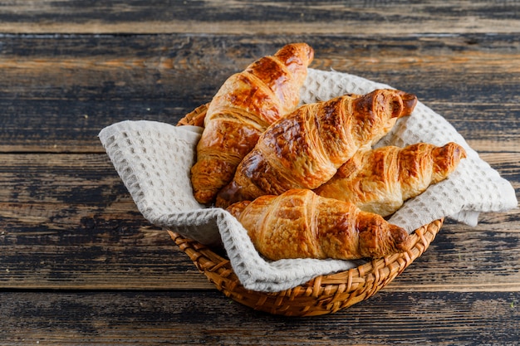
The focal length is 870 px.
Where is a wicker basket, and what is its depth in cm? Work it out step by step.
Pixel: (313, 289)
Edge pixels: (171, 236), (390, 281)
Size in the image = √((390 − 171)² + (281 − 236)²) = 224 px
Actual size ≈ 15.6 cm
Depth = focal length × actual size ÷ size in the image = 870 × 15.6 ÷ 224 = 60.6 cm
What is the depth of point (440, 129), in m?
0.688
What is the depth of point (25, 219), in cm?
74.4
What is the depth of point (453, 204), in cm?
63.0
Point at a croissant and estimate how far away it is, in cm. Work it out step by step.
Pixel: (314, 143)
Edge pixels: (216, 202), (412, 95)
Size in the image = √((412 − 216)² + (202 − 95)²) = 223 px
Actual size ≈ 16.2 cm
Depth = focal length × actual size ÷ size in the image = 870 × 16.2 ÷ 223 = 63.2 cm
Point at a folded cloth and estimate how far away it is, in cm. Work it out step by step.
Pixel: (179, 208)
Edge pixels: (125, 185), (507, 182)
Size in the image = √((507 − 125)² + (185 − 182)²) = 382 px
Actual size ≈ 28.0 cm
Depth = focal length × actual size ÷ size in the image = 870 × 28.0 ÷ 382 = 63.8 cm
